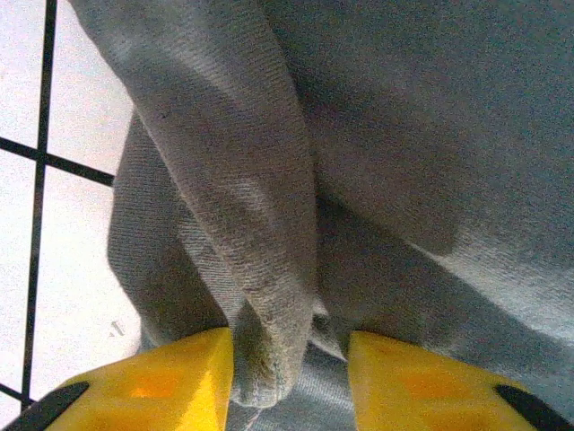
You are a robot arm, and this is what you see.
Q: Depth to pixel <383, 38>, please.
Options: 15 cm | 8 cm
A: 8 cm
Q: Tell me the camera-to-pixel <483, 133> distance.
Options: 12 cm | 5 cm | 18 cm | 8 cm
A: 8 cm
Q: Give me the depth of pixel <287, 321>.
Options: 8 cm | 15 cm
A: 8 cm
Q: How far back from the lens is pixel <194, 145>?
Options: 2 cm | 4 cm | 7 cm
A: 7 cm
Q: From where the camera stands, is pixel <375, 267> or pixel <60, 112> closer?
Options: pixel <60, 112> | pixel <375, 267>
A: pixel <375, 267>
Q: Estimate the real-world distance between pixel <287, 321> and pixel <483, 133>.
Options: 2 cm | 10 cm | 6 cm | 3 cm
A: 6 cm
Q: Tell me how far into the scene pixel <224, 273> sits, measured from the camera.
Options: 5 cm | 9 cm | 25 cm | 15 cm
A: 9 cm
